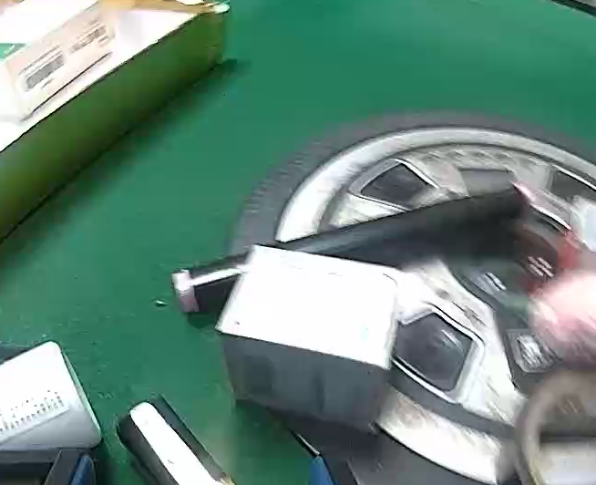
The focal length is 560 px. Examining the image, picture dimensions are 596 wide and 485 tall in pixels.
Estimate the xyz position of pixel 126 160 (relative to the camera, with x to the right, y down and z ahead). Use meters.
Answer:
(-0.083, -0.041, 0.266)

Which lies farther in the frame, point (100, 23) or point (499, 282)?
point (100, 23)

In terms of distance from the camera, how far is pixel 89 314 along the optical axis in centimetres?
19.3

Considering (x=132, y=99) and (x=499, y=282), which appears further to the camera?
(x=132, y=99)

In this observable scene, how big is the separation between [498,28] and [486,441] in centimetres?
35.1

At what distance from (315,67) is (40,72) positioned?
16.8cm

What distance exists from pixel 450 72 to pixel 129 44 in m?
0.213

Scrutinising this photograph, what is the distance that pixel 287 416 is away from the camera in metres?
0.160

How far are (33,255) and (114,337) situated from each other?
64 mm

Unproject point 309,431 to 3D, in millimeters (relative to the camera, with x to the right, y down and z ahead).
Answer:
(4, 54, 157)

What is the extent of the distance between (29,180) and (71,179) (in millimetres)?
28

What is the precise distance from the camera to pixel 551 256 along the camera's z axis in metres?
0.212

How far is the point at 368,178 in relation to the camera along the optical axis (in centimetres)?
24.9

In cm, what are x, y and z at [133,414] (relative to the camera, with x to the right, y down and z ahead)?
(-4.4, 4.6, 14.2)

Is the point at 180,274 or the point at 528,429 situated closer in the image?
the point at 528,429

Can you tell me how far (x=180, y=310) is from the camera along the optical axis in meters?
0.193

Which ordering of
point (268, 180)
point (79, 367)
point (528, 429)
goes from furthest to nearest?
point (268, 180) → point (79, 367) → point (528, 429)

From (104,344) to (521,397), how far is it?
14.0cm

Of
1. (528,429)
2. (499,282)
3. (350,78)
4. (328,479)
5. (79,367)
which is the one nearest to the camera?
(328,479)

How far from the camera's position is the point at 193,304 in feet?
0.609

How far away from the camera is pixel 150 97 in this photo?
296 millimetres

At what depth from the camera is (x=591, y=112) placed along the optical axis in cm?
30.5

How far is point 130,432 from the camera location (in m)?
0.139
